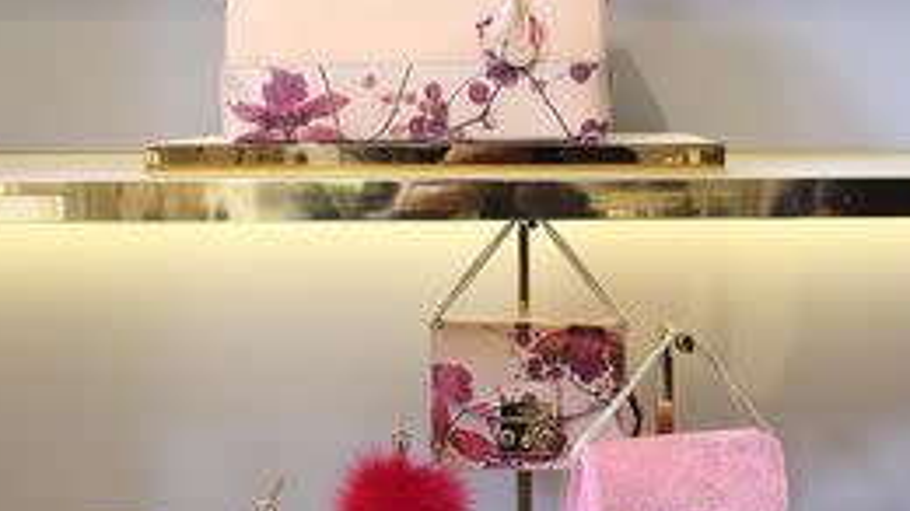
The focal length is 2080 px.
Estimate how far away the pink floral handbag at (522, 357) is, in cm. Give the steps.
Edge pixels: (528, 220), (528, 470)
Physical span ≈ 16.1 cm
Span in the image = 470 - 220 = 250 px
Depth = focal length × physical span / span in the image = 2080 × 16.1 / 250 = 134.0 cm
